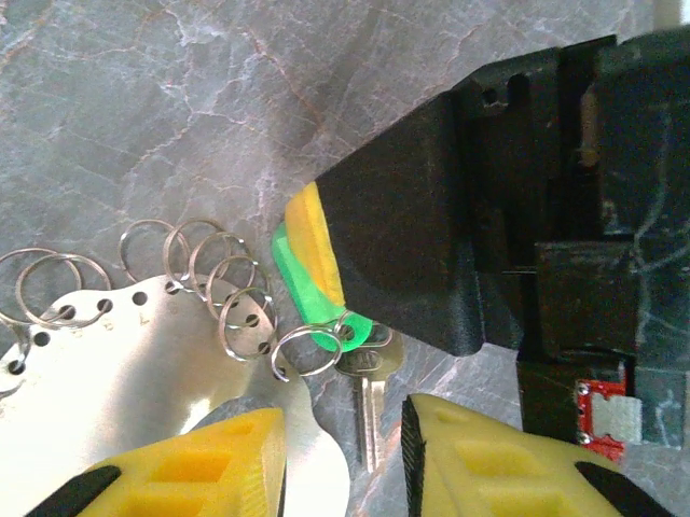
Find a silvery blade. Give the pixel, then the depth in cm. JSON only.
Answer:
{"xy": [368, 415], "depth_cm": 14.8}

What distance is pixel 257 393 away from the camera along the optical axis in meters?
0.138

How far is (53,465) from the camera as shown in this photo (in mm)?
120

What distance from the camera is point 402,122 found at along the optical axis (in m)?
0.086

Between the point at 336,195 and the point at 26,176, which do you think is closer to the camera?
the point at 336,195

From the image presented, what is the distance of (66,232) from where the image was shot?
0.126 metres

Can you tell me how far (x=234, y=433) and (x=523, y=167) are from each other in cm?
7.4

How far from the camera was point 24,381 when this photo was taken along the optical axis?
0.119m

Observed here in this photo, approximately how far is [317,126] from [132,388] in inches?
4.11

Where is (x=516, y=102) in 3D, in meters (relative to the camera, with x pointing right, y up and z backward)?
(0.033, 0.030, -0.079)

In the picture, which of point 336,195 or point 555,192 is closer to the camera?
point 555,192

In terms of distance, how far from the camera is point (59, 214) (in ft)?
0.412

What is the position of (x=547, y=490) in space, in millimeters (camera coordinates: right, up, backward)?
(29, -32, -58)

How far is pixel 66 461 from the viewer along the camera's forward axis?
121 millimetres

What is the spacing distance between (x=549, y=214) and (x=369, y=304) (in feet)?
0.157

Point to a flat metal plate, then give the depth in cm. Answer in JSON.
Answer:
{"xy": [129, 355], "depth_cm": 12.8}

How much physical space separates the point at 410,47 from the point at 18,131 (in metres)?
0.134

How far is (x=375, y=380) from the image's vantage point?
0.149m

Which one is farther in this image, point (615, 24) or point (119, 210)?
point (615, 24)
